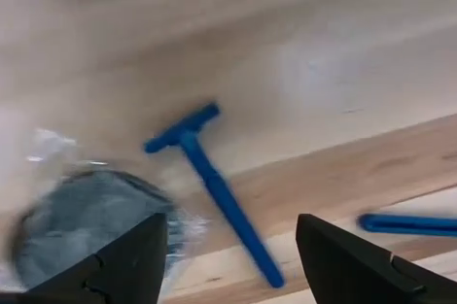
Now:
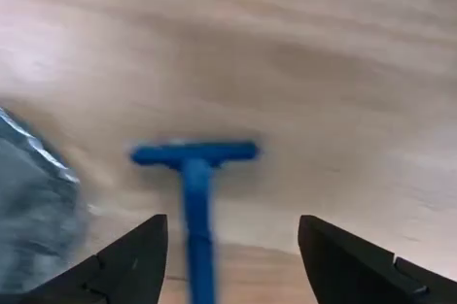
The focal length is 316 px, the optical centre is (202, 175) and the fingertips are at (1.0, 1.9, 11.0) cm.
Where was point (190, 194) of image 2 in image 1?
[191, 156]
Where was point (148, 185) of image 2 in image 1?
[167, 162]
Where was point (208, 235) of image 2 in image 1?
[217, 174]
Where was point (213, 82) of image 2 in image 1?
[169, 78]
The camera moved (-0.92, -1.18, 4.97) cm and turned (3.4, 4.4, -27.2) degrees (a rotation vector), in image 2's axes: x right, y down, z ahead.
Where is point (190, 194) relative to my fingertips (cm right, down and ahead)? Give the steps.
In image 1: (191, 156)
Lens distortion: small
Without the rotation = (191, 156) rotated by (-3.4, -4.4, 27.2) degrees = (173, 165)
Shift in y = 165 - 194 = -29 px
Pixels from centre = 165 - 175 = -10 px
Depth = (focal length * move down - pixels from centre * move ahead) / shift = (316 * (-1.18) - (-10) * 4.97) / (-29) = (-372.88 - (-49.7)) / (-29) = -323.18 / (-29) = 11.1 cm
Right of the camera = (x - centre x) * depth / focal length = (190 - 202) * 11.1 / 316 = -0.4 cm
Down from the camera = (y - centre y) * depth / focal length = (194 - 175) * 11.1 / 316 = 0.7 cm
Offset = (right, down, depth) - fingertips = (-0.4, 0.7, 11.1) - (1.0, 1.9, 11.0) = (-1.4, -1.2, 0.1) cm
Would the fingertips close on that exact spot? maybe
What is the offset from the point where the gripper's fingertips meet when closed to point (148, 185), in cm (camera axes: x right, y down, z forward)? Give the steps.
In image 1: (167, 162)
Lens distortion: small
Without the rotation = (167, 162) rotated by (-3.4, -4.4, 27.2) degrees = (149, 160)
Shift in y = 160 - 185 = -25 px
Pixels from centre = 160 - 175 = -15 px
Depth = (focal length * move down - pixels from centre * move ahead) / shift = (316 * (-1.18) - (-15) * 4.97) / (-25) = (-372.88 - (-74.55)) / (-25) = -298.33 / (-25) = 11.9 cm
Right of the camera = (x - centre x) * depth / focal length = (148 - 202) * 11.9 / 316 = -2.0 cm
Down from the camera = (y - centre y) * depth / focal length = (185 - 175) * 11.9 / 316 = 0.4 cm
Offset = (right, down, depth) - fingertips = (-2.0, 0.4, 11.9) - (1.0, 1.9, 11.0) = (-3.0, -1.5, 0.9) cm
Would the fingertips close on that exact spot? maybe
